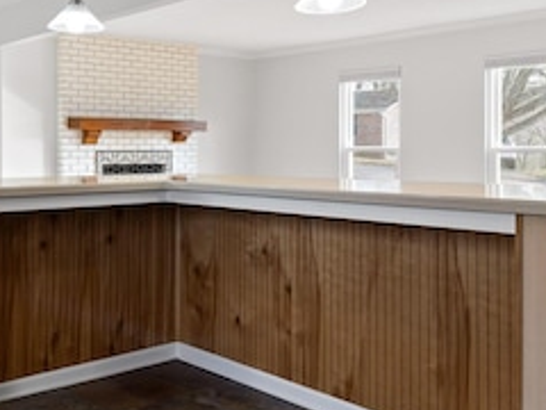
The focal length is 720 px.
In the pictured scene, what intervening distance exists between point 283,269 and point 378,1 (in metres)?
3.38

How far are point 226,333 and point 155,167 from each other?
14.0 ft

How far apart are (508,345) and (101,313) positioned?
1.87 m

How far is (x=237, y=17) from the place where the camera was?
6340 mm

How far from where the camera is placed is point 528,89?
23.2 feet

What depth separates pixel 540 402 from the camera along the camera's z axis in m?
2.23

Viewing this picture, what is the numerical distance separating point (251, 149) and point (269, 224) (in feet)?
18.9

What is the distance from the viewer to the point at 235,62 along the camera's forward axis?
8.81m

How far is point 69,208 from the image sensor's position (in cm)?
315

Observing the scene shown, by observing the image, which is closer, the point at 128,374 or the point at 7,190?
the point at 7,190

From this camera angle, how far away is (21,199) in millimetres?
2793

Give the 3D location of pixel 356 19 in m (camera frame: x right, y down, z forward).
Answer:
(0.74, -1.74, 6.79)

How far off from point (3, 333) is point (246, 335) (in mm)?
1154

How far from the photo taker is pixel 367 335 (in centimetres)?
307

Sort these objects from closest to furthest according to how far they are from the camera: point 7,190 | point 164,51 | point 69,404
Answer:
point 7,190 → point 69,404 → point 164,51

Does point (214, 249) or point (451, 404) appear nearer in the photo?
point (451, 404)

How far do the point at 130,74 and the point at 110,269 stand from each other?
4.18 m

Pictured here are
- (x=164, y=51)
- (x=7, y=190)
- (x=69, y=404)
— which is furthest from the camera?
(x=164, y=51)

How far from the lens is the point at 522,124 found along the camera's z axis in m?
7.12

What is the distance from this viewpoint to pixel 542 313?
2192 millimetres

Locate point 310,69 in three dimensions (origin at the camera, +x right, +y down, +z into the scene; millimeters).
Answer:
(404, -1600, 8511)

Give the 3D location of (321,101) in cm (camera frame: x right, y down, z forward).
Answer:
(52, -121, 844)

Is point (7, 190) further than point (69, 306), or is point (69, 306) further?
point (69, 306)
